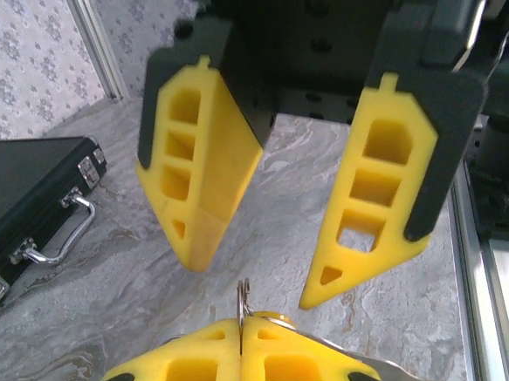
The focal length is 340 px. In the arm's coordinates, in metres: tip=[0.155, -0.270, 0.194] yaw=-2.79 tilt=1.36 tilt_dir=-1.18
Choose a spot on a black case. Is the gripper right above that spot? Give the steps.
Black case: pixel (9, 187)
Spot straight below the gripper: below the image
Error right in the image ≈ -0.301 m
Error up in the image ≈ 0.291 m
Image right, in the arm's axes = (cos(yaw), sin(yaw)) = (cos(-2.79), sin(-2.79)) = (-0.939, -0.344)
Image up, in the arm's axes = (-sin(yaw), cos(yaw)) = (0.344, -0.939)
Move = error right · image right + error up · image up = -0.301 · (-0.939, -0.344) + 0.291 · (0.344, -0.939) = (0.383, -0.170) m
Goal = tip + move = (0.155, -0.270) + (0.383, -0.170) = (0.538, -0.440) m
Length of the move = √(0.383² + (-0.170)²) = 0.419 m
Lined up (within 0.02 m)? 0.419 ≥ 0.02, so no
